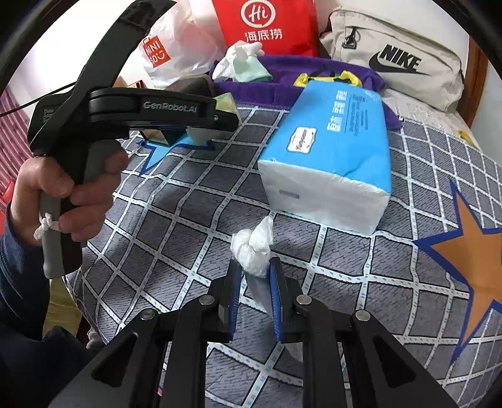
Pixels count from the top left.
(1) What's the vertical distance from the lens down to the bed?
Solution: 13.7 centimeters
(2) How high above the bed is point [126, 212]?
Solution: 0.0 centimeters
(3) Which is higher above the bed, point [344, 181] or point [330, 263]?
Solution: point [344, 181]
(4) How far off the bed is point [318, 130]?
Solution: 5.7 centimeters
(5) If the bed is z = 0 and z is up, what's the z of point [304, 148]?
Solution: 5.6 centimeters
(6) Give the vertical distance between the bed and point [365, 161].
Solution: 5.6 centimeters
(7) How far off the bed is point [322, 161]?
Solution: 5.6 centimeters
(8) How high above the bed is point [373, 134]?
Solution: 5.7 centimeters
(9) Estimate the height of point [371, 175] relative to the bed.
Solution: 5.4 centimeters
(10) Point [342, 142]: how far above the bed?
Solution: 5.7 centimeters
